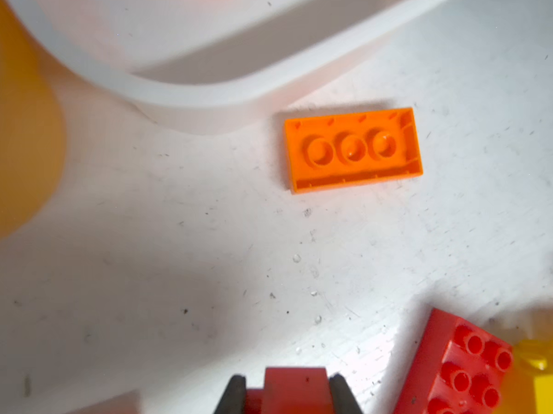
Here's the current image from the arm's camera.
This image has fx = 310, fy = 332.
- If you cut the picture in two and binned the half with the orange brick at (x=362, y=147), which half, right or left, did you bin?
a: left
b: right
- b
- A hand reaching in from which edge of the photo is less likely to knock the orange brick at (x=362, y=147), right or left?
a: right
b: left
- b
